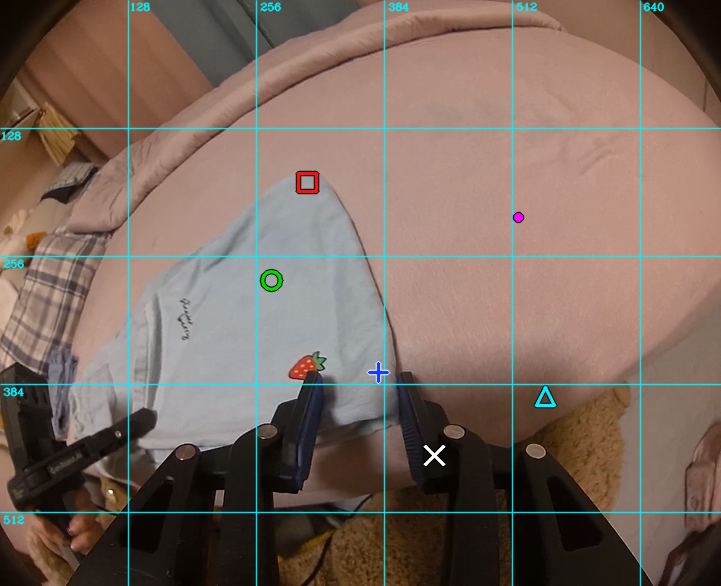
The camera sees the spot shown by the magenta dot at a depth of 13.5cm.
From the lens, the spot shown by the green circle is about 17.4cm away.
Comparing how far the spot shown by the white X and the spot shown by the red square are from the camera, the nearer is the spot shown by the white X.
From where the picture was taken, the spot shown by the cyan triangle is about 9.6cm away.
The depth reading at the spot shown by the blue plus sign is 11.9cm.
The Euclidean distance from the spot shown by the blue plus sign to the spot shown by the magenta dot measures 11.7cm.
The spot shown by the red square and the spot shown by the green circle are 8.6cm apart.
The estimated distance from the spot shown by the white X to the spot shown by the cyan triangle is 6.6cm.
